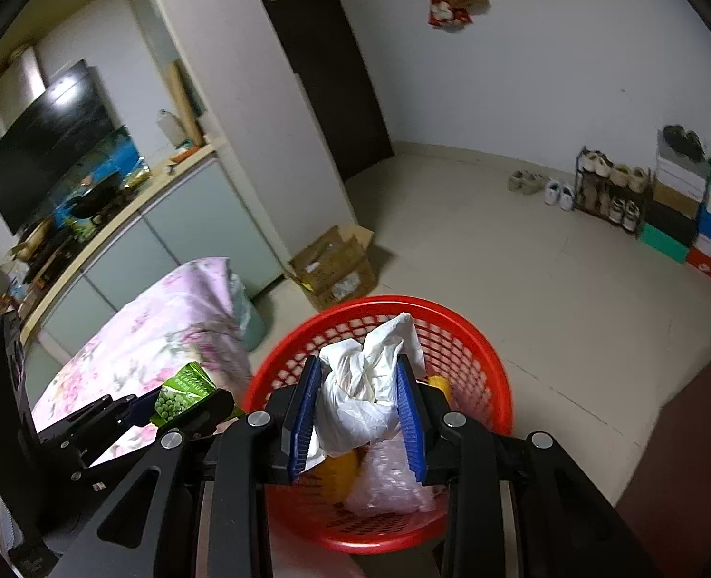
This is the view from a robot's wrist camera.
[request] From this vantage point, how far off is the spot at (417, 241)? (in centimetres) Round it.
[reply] Around 136 cm.
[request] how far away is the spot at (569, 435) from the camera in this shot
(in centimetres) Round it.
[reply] 58 cm, roughly.
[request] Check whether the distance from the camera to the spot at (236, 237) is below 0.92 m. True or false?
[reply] False.
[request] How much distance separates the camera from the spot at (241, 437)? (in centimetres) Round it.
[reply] Approximately 7 cm.
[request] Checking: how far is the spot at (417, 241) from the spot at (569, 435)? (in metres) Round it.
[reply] roughly 1.05 m
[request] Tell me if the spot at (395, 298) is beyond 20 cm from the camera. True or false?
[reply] True.
